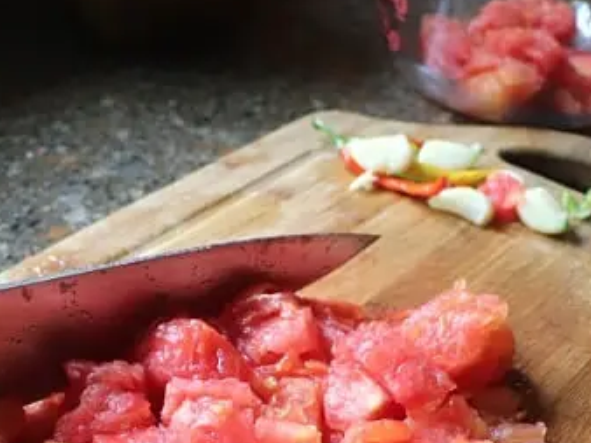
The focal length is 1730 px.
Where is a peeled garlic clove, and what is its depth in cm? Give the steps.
Pixel: (464, 203)
Edges: (431, 196), (492, 212)
Size in pixels = √((492 − 431)² + (212 − 196)²) = 63 px
Actual size ≈ 2.8 cm
Depth = focal length × actual size ÷ size in pixels = 1730 × 2.8 ÷ 63 = 76.9 cm
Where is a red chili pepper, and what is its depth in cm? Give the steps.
Pixel: (411, 186)
Edges: (375, 182), (446, 186)
Size in pixels = √((446 − 375)² + (186 − 182)²) = 71 px
Actual size ≈ 3.3 cm
Depth = focal length × actual size ÷ size in pixels = 1730 × 3.3 ÷ 71 = 80.4 cm
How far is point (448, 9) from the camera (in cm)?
89.6
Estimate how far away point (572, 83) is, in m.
0.88
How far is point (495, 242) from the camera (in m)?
0.77
